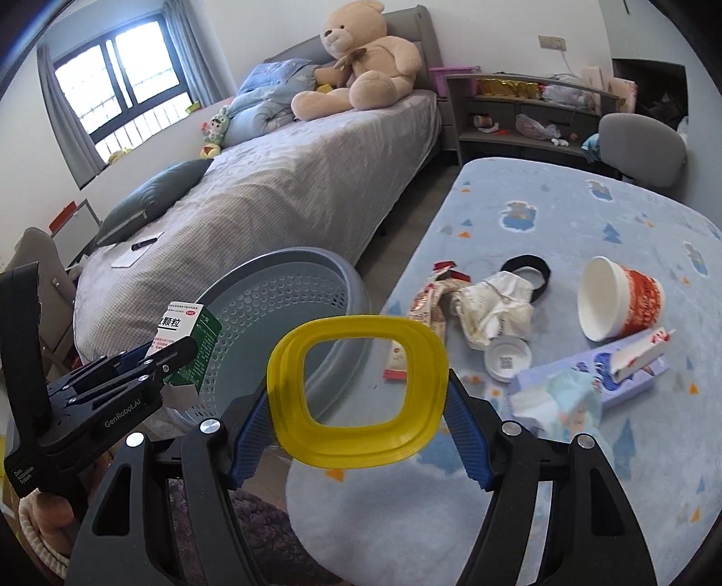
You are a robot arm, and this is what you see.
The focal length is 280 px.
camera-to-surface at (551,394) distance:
11.9 centimetres
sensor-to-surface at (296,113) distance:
113.1 centimetres
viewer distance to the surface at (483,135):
103.6 centimetres
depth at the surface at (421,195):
131.6 centimetres
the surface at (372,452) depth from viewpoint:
10.5 centimetres
